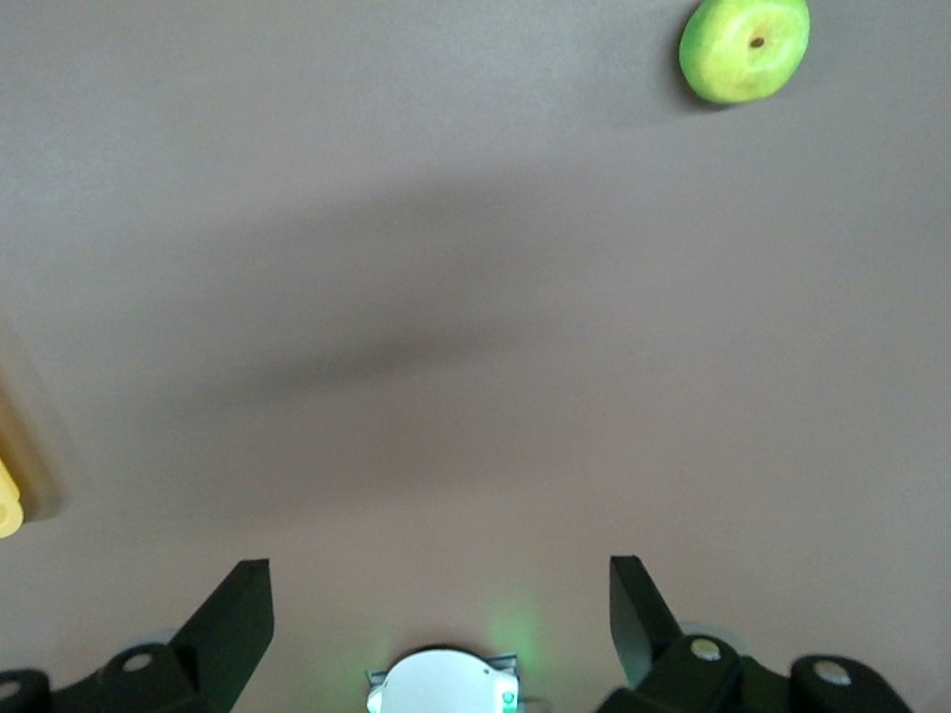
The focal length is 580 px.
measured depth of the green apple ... 38.8 cm
